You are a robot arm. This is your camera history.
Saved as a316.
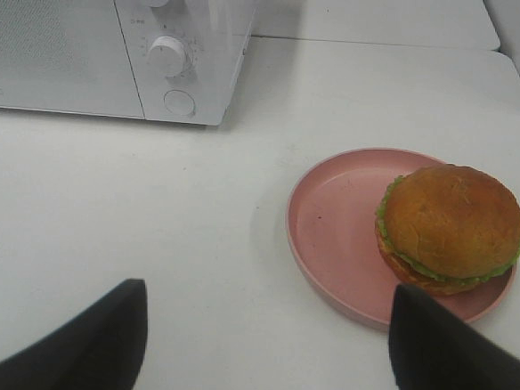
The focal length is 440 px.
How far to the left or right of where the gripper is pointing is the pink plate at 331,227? For the pink plate at 331,227: 0.064 metres to the right.
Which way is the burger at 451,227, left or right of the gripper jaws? Going by the photo, right.
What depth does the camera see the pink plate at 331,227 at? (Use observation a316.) The camera is 0.438 metres from the pink plate at 331,227.
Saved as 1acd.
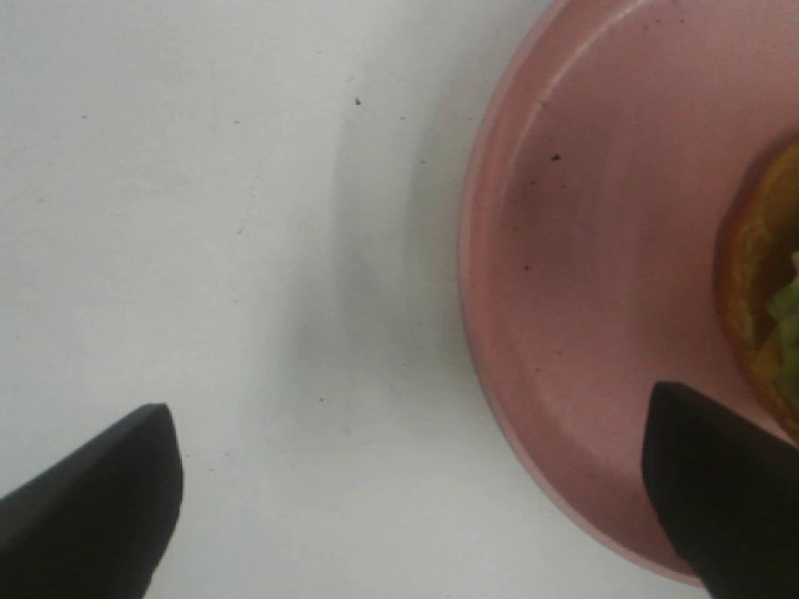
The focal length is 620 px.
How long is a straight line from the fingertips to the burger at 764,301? Approximately 0.147 metres.
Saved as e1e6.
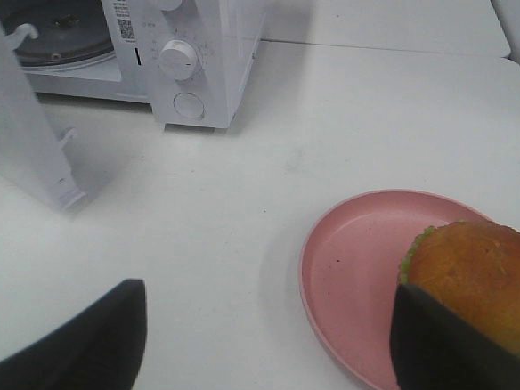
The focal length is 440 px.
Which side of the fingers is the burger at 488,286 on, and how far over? About 0.137 metres to the right, I think.
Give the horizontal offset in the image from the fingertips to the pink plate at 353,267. Estimate: 0.076 metres to the right.
